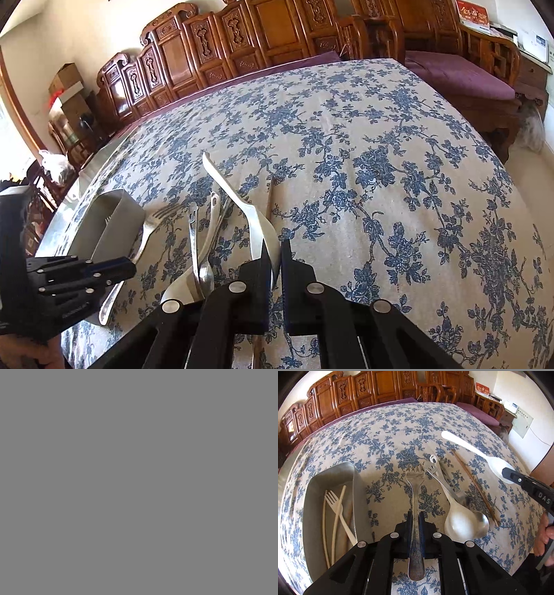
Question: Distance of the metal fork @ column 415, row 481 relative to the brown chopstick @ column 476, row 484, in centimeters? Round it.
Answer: 13 centimeters

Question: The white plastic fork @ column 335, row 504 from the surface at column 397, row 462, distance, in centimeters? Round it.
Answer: 15 centimeters

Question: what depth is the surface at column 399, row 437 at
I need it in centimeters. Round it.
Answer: 27 centimeters

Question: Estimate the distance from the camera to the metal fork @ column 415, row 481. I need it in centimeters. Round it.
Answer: 15 centimeters

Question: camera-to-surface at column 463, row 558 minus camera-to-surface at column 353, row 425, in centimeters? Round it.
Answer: -27 centimeters

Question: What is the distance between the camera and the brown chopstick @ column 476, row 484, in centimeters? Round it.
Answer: 19 centimeters

